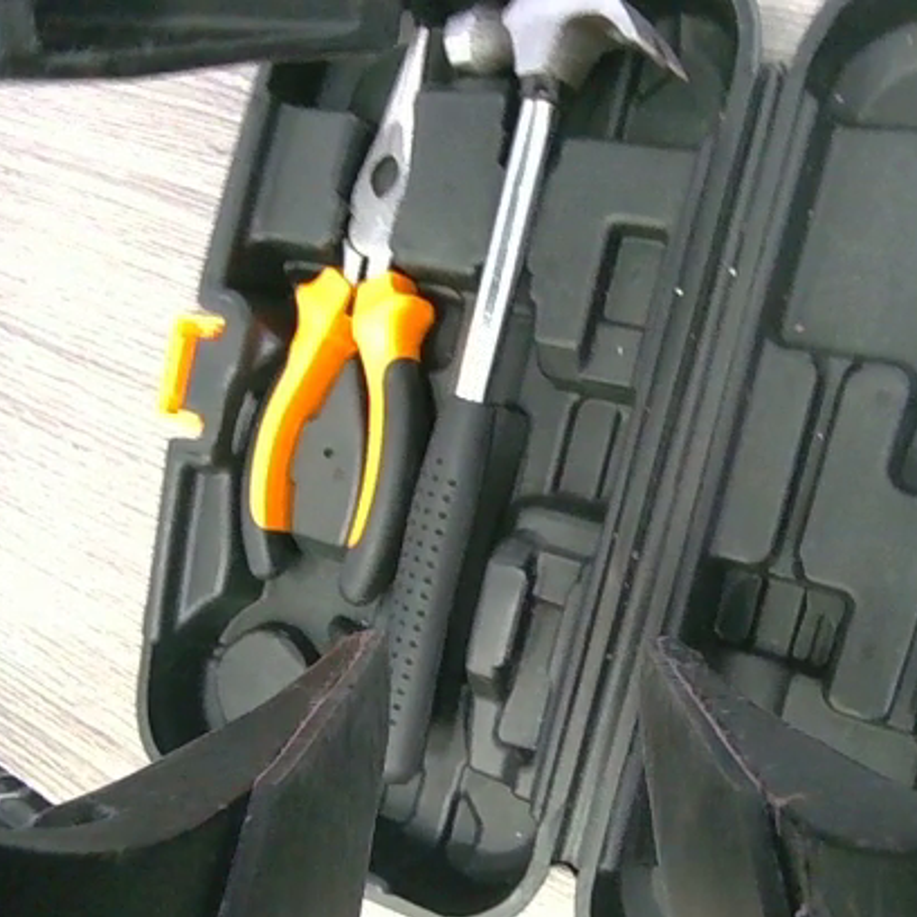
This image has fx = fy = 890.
How far does the TCP still need to travel forward to reach the level of the pliers in cm? No need to be exact. -> around 12 cm
How close are the fingertips to the hammer, distance-wise in cm? No need to be exact. -> around 16 cm
What lateral offset separates the case at column 879, row 369 from the gripper's fingertips in cm? No need to be exact. -> 8 cm right
Still short of the case at column 879, row 369 after the jaws advance 4 cm straight ahead? (yes/no) -> yes
Lateral offset direction of the pliers relative to the TCP: left or right? -> left
